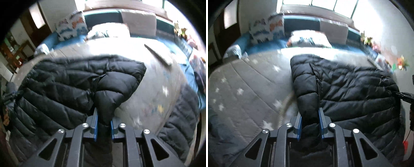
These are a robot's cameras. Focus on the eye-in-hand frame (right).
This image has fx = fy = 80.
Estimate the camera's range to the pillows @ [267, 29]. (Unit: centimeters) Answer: ~82.5 centimeters.
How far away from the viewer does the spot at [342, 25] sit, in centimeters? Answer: ~106.0 centimeters.
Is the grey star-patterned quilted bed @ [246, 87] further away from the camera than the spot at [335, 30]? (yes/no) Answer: No.
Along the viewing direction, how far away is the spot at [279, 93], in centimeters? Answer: ~19.2 centimeters.
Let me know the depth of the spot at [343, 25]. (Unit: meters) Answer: ~1.056 meters.
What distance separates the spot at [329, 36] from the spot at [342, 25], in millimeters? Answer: ~356 millimeters.
